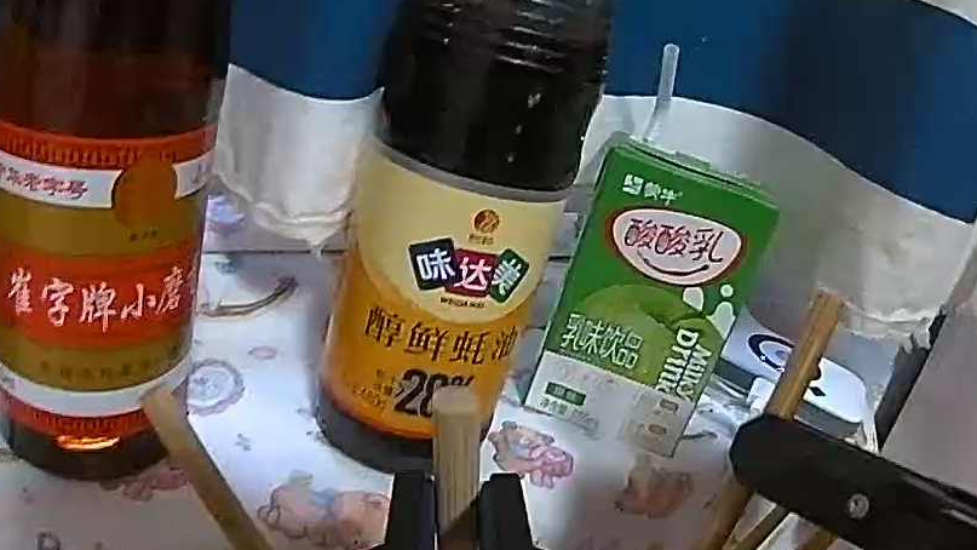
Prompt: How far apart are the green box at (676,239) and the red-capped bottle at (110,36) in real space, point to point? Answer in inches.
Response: roughly 7.5 inches

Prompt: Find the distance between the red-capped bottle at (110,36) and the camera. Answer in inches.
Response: roughly 5.6 inches

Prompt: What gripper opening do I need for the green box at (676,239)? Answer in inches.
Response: roughly 2.5 inches

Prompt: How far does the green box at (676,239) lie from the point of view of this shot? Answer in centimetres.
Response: roughly 24.9 centimetres

